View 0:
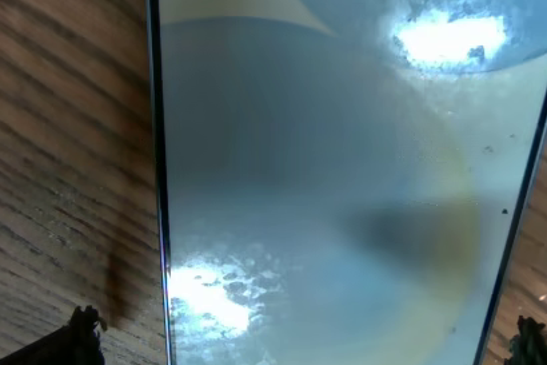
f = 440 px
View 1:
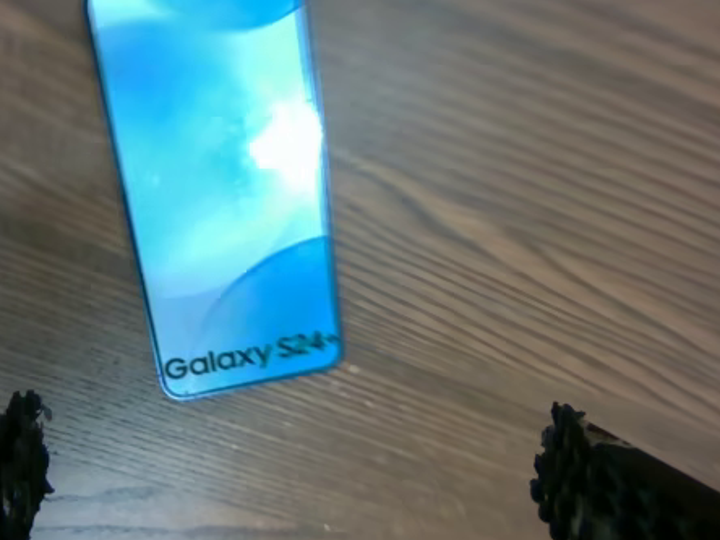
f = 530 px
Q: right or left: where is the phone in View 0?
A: right
